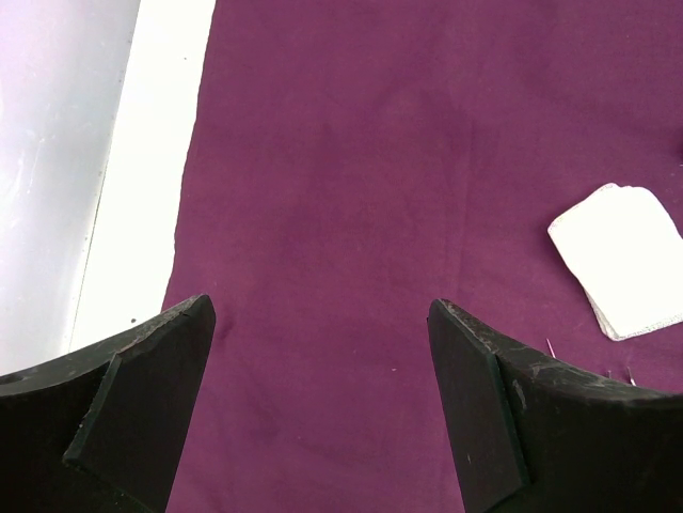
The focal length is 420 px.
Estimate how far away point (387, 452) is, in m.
0.234
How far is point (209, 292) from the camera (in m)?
0.279
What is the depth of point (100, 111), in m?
0.346
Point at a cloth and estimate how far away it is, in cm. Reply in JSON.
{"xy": [617, 239], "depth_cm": 20.7}
